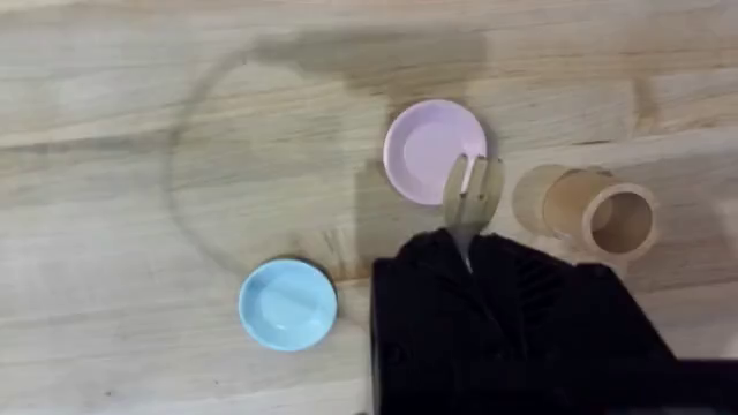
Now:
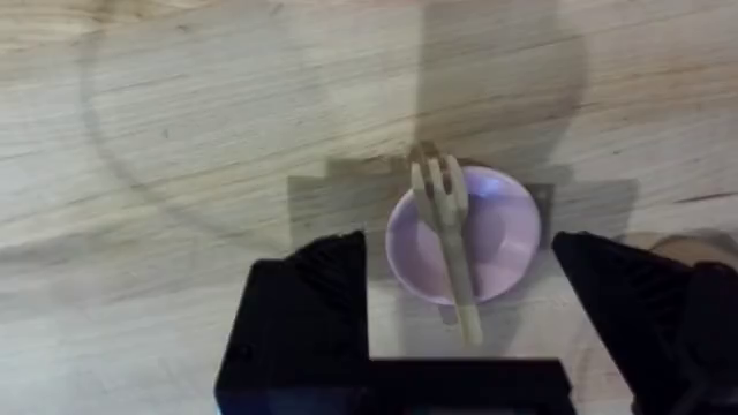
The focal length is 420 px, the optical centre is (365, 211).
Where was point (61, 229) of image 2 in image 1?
[152, 123]
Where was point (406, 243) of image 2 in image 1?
[395, 153]
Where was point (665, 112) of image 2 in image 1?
[562, 81]
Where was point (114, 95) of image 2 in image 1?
[215, 30]
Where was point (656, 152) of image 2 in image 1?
[558, 107]
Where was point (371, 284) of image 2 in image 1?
[367, 188]
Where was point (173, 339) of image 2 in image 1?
[213, 224]
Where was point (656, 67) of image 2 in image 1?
[554, 51]
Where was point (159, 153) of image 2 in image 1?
[235, 74]
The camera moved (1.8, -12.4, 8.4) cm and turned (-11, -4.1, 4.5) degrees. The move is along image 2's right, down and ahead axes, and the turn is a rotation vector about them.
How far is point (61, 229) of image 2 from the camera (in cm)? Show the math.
Same point in image 1: (152, 123)
Lens distortion: small
Corrected for the turn = (152, 123) rotated by (11, 4.1, -4.5) degrees = (168, 56)
Shift in y = 56 - 229 = -173 px
Pixels from centre = 56 - 211 = -155 px
Depth = (focal length * move down - pixels from centre * move ahead) / shift = (420 * (-12.4) - (-155) * 8.4) / (-173) = (-5208 - (-1302)) / (-173) = -3906 / (-173) = 22.6 cm
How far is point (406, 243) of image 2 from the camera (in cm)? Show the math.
Same point in image 1: (395, 153)
Lens distortion: small
Corrected for the turn = (395, 153) rotated by (11, 4.1, -4.5) degrees = (419, 63)
Shift in y = 63 - 243 = -180 px
Pixels from centre = 63 - 211 = -148 px
Depth = (focal length * move down - pixels from centre * move ahead) / shift = (420 * (-12.4) - (-148) * 8.4) / (-180) = (-5208 - (-1243.2)) / (-180) = -3964.8 / (-180) = 22.0 cm
